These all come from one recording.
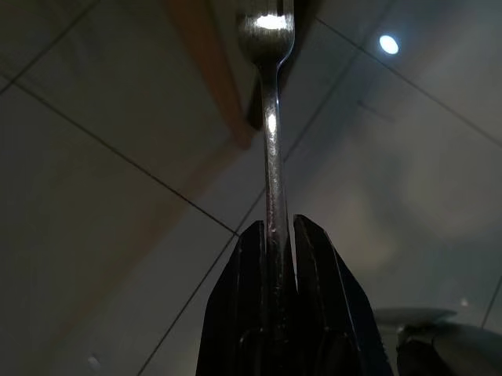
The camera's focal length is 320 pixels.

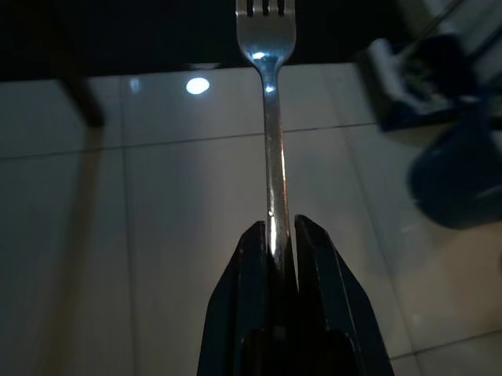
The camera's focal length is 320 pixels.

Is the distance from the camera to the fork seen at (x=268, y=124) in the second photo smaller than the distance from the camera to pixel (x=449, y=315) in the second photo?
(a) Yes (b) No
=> a
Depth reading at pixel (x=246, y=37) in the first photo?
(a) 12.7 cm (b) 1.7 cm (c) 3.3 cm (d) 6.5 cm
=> a
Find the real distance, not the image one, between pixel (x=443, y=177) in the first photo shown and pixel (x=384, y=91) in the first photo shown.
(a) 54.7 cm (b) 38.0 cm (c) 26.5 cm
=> c
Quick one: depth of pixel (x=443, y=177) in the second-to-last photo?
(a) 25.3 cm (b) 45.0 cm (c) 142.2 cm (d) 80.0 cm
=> d
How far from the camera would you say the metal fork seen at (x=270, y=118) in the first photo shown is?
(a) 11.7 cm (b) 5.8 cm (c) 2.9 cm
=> a
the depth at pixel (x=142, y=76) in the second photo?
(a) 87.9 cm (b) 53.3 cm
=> a
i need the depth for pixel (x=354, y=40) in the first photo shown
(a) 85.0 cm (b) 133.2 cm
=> a
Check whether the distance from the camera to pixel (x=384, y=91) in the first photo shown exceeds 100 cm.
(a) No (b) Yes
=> a
